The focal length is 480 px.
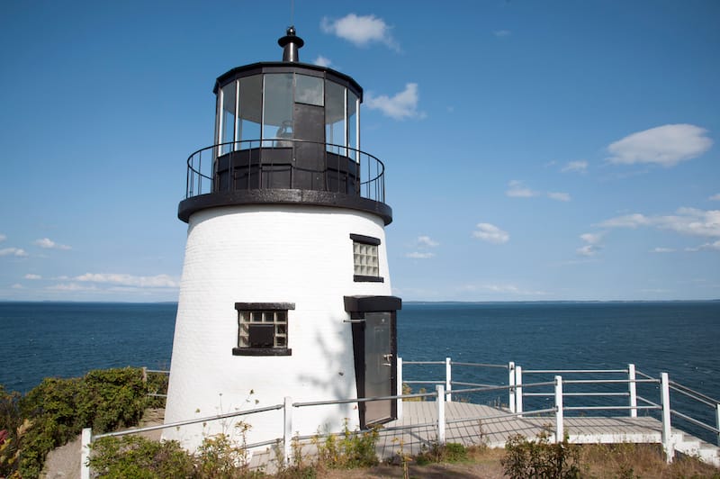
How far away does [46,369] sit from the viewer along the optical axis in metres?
38.3

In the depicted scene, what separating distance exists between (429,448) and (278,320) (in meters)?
3.67

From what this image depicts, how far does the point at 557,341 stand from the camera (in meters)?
62.7

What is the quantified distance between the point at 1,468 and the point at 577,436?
9.58 metres

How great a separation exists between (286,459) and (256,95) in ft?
25.1

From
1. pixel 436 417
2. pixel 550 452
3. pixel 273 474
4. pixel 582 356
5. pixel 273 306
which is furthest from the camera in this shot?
pixel 582 356

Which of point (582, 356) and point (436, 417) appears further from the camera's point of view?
point (582, 356)

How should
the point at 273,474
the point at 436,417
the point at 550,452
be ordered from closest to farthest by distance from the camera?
the point at 550,452
the point at 273,474
the point at 436,417

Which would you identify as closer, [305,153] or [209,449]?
[209,449]

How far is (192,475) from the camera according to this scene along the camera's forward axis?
686 centimetres

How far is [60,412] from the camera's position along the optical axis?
39.0ft

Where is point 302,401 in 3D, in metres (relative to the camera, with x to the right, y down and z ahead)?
(-1.10, 3.12, 9.29)

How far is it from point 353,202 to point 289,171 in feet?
4.86

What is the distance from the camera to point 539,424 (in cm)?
1025

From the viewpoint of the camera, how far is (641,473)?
318 inches

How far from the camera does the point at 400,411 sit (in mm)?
11258

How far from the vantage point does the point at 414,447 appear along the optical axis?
28.5 ft

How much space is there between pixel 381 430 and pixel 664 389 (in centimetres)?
556

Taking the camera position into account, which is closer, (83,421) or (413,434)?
(413,434)

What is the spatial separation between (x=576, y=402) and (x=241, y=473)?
2298 cm

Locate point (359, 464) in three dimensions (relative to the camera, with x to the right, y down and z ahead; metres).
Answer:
(-0.01, 3.59, 7.70)

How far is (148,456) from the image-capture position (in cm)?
689

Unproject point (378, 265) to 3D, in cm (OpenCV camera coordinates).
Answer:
(43, 59, 1115)
